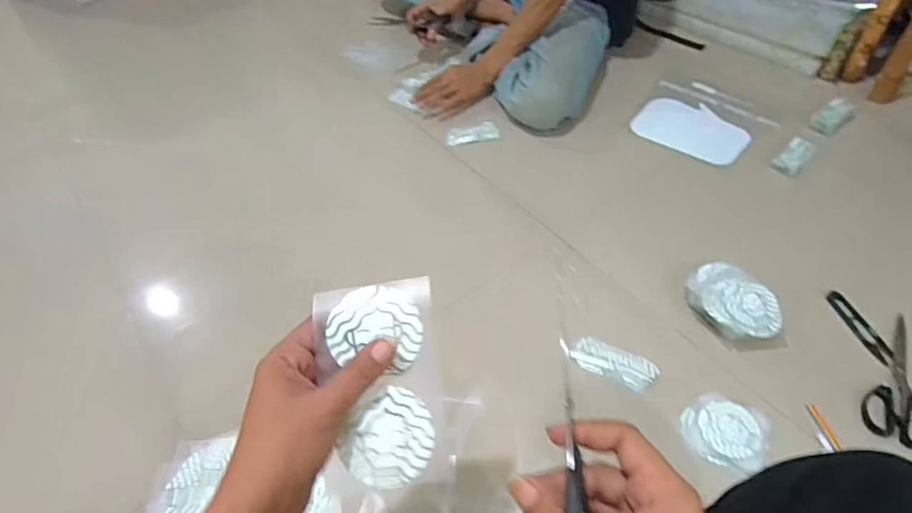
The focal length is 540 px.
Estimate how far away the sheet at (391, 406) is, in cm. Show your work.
Edge pixels: (369, 284), (399, 488)
Actual size ≈ 14.7 cm
Size in the image = √((399 − 369)² + (488 − 284)²) = 206 px
Distance from the camera = focal length × actual size ÷ size in the image = 540 × 14.7 ÷ 206 = 38.5 cm
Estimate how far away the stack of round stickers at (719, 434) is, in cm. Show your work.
Edge pixels: (679, 415), (767, 450)
Actual size ≈ 11.5 cm
Size in the image = √((767 − 679)² + (450 − 415)²) = 95 px
Distance from the camera = focal length × actual size ÷ size in the image = 540 × 11.5 ÷ 95 = 65.4 cm
